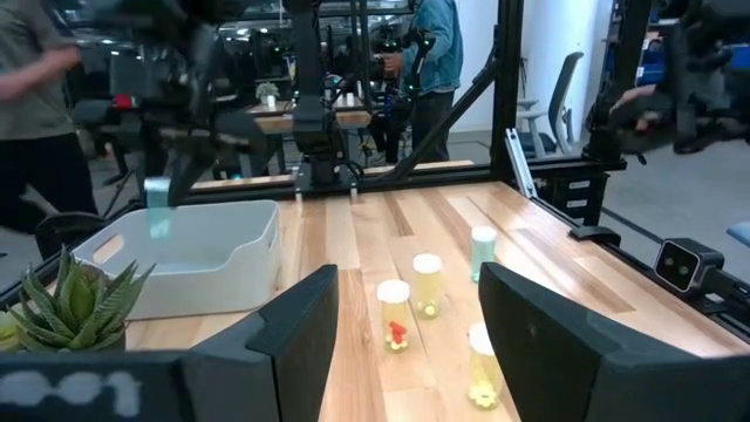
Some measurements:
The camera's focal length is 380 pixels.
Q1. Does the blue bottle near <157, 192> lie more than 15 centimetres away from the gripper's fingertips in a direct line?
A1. yep

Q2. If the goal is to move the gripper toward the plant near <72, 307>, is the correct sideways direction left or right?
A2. left

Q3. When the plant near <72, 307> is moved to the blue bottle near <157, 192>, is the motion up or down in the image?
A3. up

